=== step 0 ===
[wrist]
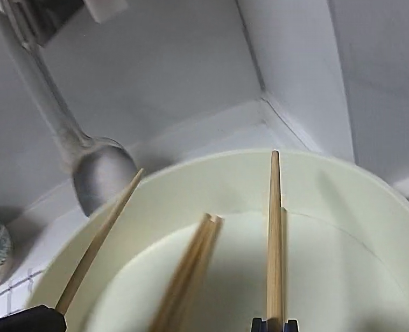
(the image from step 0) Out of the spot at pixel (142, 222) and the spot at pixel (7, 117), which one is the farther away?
the spot at pixel (7, 117)
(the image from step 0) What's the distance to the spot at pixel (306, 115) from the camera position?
about 296 millimeters
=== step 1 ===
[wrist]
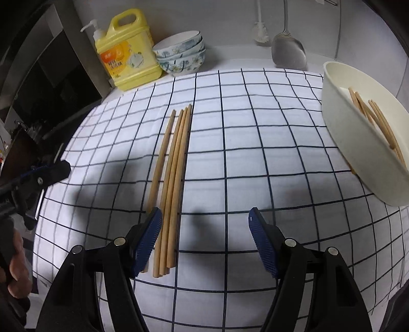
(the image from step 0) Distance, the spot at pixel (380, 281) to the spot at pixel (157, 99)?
about 367 millimeters
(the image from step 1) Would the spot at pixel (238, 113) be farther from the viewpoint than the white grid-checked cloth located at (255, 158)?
yes
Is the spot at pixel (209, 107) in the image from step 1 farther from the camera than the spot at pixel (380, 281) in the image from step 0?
yes
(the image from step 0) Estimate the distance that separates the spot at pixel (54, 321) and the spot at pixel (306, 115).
about 260 millimeters
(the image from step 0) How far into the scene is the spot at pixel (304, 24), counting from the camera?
about 211 millimeters
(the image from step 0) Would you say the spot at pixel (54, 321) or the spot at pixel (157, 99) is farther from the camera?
the spot at pixel (157, 99)
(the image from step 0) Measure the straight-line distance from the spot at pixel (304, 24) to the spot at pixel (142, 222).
about 210 millimeters
